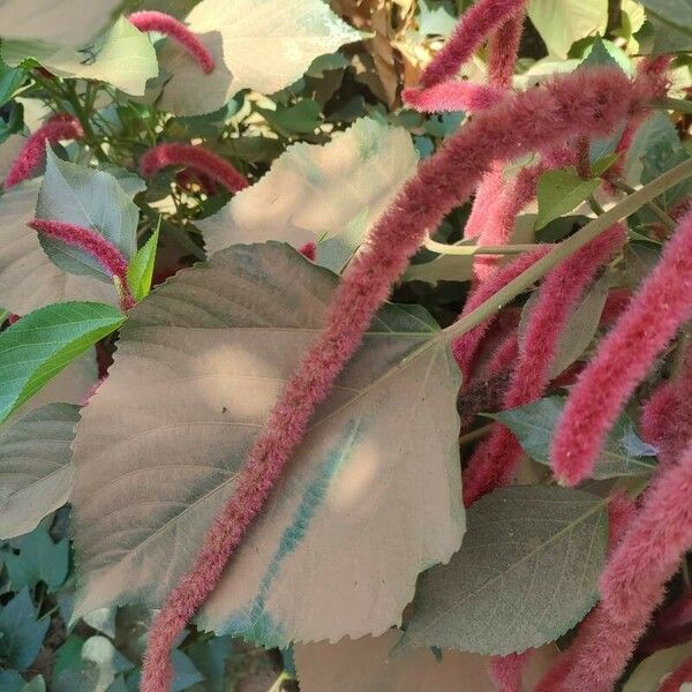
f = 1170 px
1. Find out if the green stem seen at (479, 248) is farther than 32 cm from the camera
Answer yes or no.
yes
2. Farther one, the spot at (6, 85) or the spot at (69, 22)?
spot at (6, 85)
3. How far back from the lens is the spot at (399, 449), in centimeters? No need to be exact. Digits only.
49
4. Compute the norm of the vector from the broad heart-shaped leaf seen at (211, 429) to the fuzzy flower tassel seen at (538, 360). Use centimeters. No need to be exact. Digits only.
14
